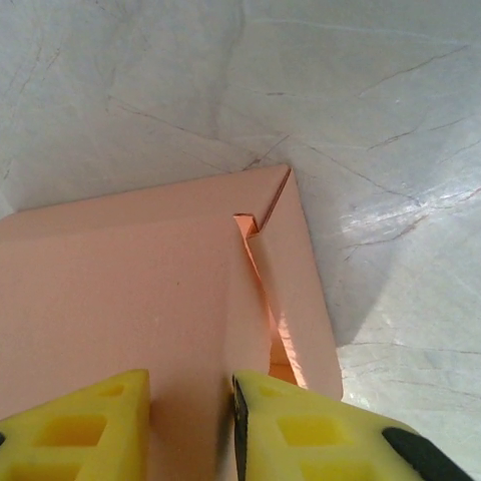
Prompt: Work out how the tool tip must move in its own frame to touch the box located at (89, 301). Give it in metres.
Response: 0.031 to the left / 0.002 up / 0.033 forward

